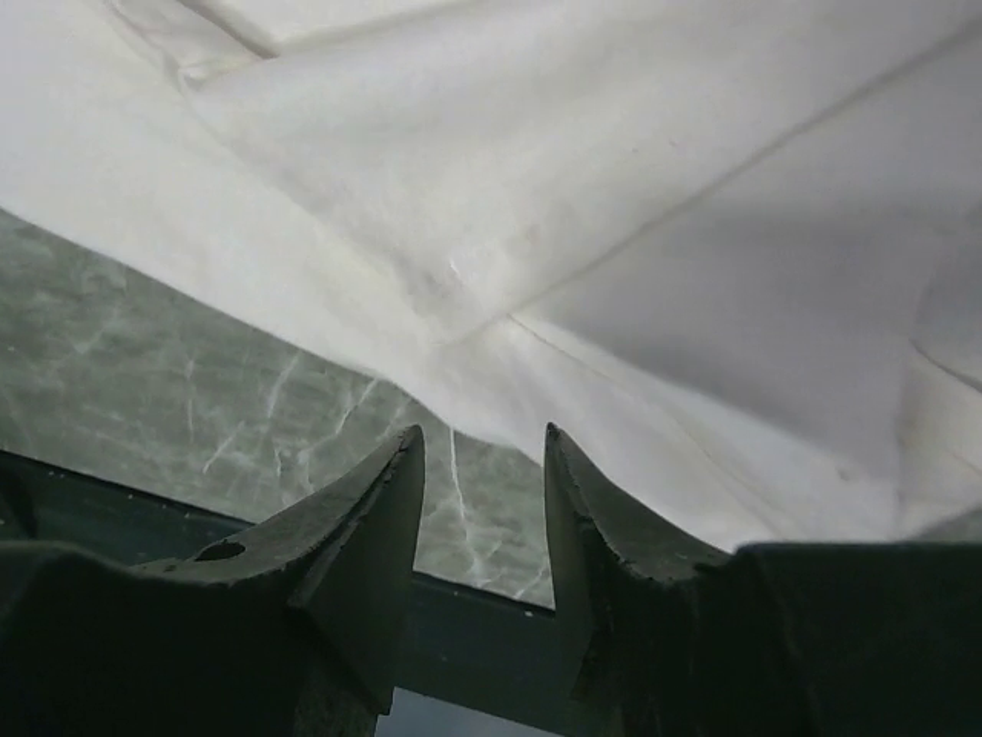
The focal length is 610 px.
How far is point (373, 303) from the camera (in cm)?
20.0
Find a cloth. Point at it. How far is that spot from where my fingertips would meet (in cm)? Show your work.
Where the fingertips would meet: at (481, 440), depth ≈ 14.9 cm
Cloth: at (655, 229), depth ≈ 16.6 cm
Forward = object depth − fingertip depth = 16.6 − 14.9 = 1.7 cm
Right of the fingertips ≈ 4.7 cm
Down from the fingertips ≈ -5.6 cm
Total distance = √(forward² + right² + down²) = √(1.7² + 4.7² + (-5.6)²) = 7.5 cm
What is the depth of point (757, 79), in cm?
13.9
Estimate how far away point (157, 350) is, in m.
0.243
